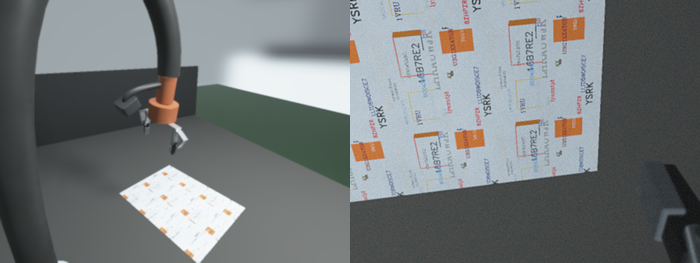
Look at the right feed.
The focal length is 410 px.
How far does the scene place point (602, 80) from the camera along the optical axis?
0.319 meters

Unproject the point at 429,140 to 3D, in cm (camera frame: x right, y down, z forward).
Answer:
(-7.7, 0.7, 32.0)

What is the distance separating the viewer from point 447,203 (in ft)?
1.161

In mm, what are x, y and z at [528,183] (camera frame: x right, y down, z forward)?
(3, 45, 356)

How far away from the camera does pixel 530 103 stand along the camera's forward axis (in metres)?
0.318

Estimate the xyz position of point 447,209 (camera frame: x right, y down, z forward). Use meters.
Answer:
(-0.069, 0.068, 0.356)

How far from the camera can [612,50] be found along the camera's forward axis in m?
0.308

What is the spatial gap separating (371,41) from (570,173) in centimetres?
19.5

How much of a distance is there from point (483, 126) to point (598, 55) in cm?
10.5

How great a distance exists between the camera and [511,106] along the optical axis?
317 millimetres

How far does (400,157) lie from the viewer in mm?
324

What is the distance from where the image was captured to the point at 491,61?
0.974ft

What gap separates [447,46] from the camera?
286 mm

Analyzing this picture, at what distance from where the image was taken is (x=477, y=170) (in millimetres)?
341
